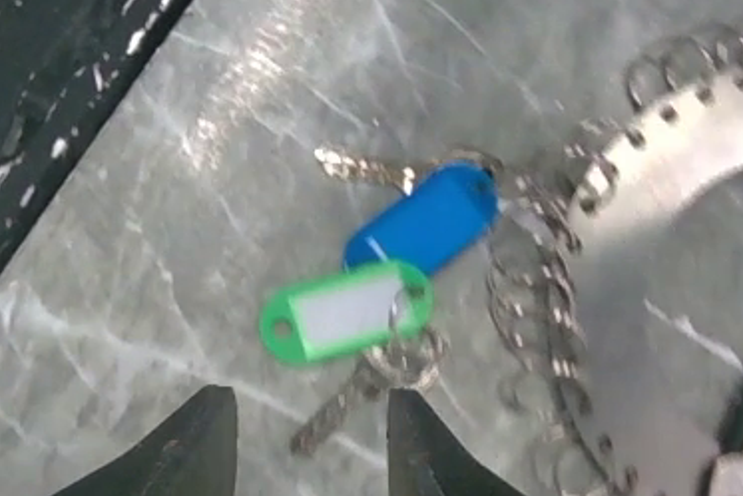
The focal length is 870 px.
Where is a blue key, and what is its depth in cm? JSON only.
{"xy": [437, 222], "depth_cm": 24.2}
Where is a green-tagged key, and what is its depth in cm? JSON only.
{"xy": [337, 315], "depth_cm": 24.2}
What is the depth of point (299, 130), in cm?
24.9
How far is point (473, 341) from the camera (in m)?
0.245
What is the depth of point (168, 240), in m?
0.246
